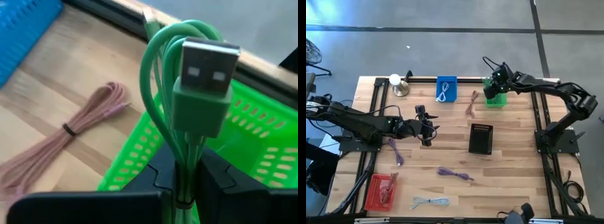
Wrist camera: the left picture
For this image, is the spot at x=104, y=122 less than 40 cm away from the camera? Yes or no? Yes
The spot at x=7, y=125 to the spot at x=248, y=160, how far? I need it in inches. 9.9 in
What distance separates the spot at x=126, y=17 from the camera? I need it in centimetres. 22.7 cm
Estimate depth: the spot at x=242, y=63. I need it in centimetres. 19.6 cm
